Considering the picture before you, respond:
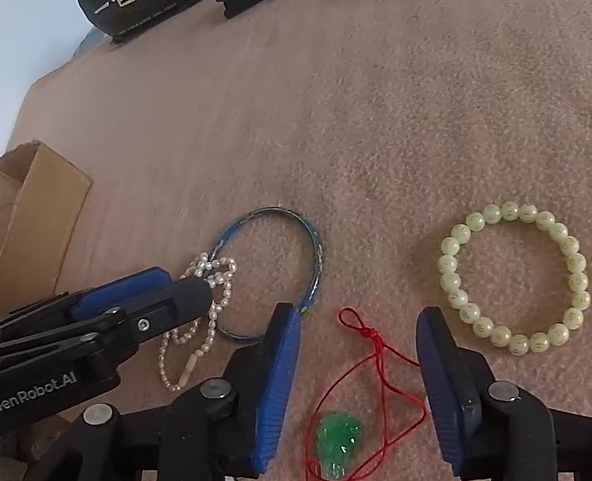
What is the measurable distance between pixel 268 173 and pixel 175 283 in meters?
0.083

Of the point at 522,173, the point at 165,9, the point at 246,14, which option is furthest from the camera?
the point at 165,9

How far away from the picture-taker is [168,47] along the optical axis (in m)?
0.369

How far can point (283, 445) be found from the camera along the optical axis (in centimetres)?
15.5

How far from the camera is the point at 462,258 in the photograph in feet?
0.488

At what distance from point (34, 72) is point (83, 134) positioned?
1.360ft

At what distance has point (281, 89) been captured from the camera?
0.808ft

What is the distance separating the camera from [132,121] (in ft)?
1.097

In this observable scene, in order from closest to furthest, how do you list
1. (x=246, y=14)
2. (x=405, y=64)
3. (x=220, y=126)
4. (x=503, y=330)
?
(x=503, y=330) < (x=405, y=64) < (x=220, y=126) < (x=246, y=14)

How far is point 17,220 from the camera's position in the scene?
0.849ft

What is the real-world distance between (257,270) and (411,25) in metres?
0.175

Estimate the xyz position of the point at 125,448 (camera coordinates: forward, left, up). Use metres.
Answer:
(0.070, 0.037, -0.043)

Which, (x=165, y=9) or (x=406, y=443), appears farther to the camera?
(x=165, y=9)

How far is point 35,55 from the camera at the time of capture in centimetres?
60.4

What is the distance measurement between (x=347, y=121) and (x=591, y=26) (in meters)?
0.156

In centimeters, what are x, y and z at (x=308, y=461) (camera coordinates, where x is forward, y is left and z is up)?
(14.7, -0.3, -9.2)

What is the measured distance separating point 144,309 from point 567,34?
0.253m

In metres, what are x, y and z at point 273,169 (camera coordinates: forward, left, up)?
(0.219, 0.013, 0.039)

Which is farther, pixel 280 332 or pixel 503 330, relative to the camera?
pixel 503 330

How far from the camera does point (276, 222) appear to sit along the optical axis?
0.665ft

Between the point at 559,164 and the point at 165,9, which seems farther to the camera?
the point at 165,9

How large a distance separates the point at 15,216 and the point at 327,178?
0.246m

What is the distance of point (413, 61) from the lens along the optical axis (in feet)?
0.668
